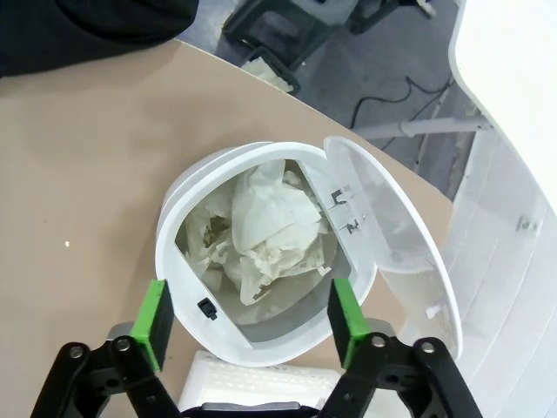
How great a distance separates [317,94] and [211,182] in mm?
1193

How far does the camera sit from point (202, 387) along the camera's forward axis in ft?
0.98

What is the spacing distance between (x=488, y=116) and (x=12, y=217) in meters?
0.64

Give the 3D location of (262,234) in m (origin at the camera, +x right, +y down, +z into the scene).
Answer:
(-0.010, 0.011, 0.197)

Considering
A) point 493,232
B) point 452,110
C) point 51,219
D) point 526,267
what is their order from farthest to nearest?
point 452,110, point 493,232, point 526,267, point 51,219

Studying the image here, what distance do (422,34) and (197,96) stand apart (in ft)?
5.36

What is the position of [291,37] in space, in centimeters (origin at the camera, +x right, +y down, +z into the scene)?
(4.9, -67.3, 106.2)

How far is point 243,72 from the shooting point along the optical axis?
279 mm

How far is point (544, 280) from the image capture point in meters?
0.92

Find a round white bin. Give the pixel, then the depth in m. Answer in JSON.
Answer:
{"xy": [174, 252], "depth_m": 0.164}

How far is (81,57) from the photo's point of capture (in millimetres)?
211

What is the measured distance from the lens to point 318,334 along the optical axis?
204 millimetres

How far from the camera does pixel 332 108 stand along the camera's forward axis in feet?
4.16

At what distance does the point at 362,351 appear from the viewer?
0.09 m

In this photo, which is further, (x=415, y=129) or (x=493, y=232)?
(x=493, y=232)

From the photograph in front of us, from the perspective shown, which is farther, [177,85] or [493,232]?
[493,232]

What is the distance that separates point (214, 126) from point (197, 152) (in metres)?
0.03

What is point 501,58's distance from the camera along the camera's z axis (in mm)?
402
